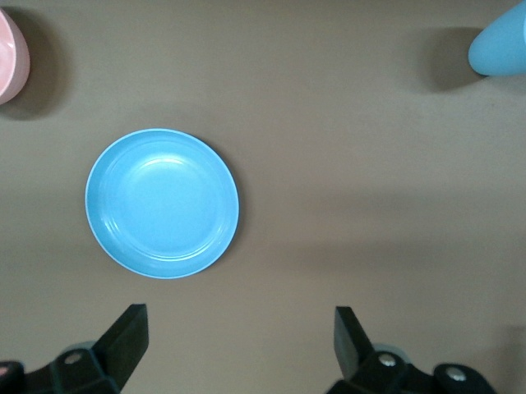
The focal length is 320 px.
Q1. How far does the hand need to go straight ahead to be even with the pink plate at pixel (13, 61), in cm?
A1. 20.8 cm from the fingertips.

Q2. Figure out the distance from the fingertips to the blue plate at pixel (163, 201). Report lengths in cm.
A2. Roughly 29.9 cm.

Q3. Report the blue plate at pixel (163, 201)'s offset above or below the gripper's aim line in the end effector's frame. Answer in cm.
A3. Shift 2.4 cm up.

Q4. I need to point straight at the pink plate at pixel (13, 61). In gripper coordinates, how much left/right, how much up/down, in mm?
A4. Shift 263 mm left and 187 mm up.

